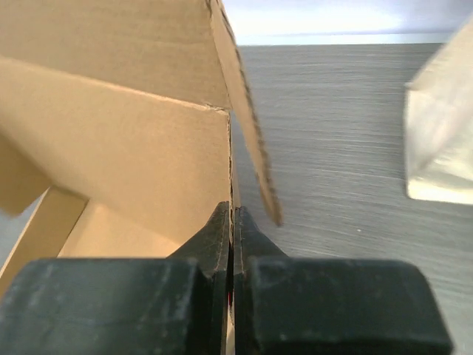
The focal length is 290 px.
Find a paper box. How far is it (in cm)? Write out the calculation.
Location: (439, 100)
Endpoints: (438, 51), (438, 200)
Span in pixels = 200 − 51 = 149 px
Physical span ≈ 15.4 cm
Distance from the camera = focal length × physical span ÷ span in pixels = 290 × 15.4 ÷ 149 = 30.0 cm
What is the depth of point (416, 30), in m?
0.395
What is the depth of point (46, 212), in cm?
34.8
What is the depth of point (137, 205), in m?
0.289
